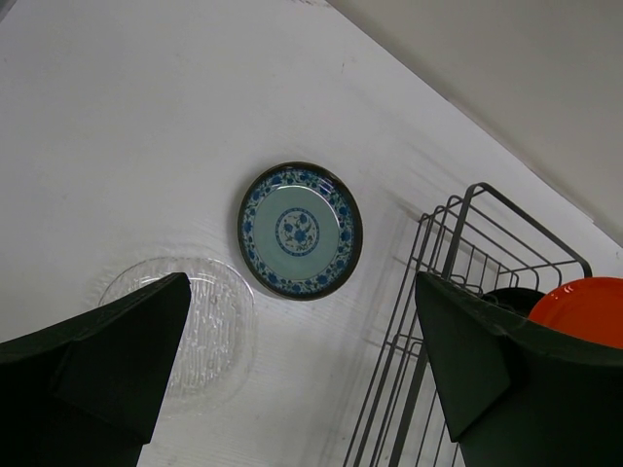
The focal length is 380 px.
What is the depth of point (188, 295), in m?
0.148
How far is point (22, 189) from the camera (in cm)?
30.9
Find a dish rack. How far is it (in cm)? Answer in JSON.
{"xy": [477, 240], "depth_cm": 56.4}
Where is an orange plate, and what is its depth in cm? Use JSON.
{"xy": [582, 308], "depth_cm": 42.3}
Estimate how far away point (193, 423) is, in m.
0.357
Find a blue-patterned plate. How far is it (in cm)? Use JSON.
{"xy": [299, 219], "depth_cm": 42.4}
